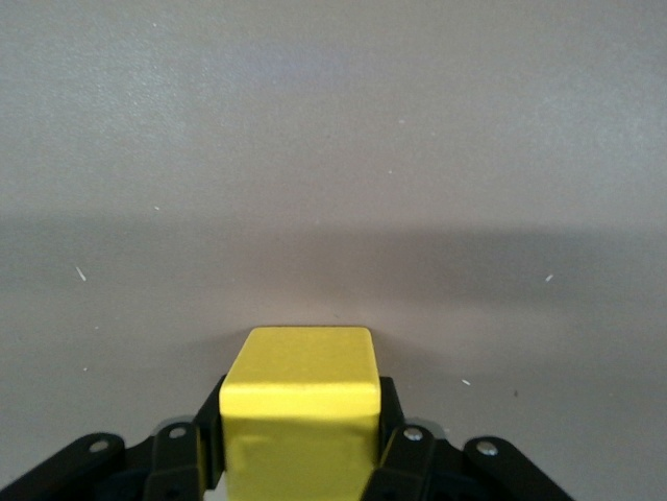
Operator: Tell me how far it is between the block at (299, 411) and the spot at pixel (390, 162). Write missing for anything that's not in the picture.
Robot: 0.095 m or so.
Operator: what's the real distance the spot at pixel (113, 338) to the spot at pixel (139, 114)
Robot: I get 0.094 m.
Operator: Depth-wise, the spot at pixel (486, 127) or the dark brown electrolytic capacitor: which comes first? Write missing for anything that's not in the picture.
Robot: missing
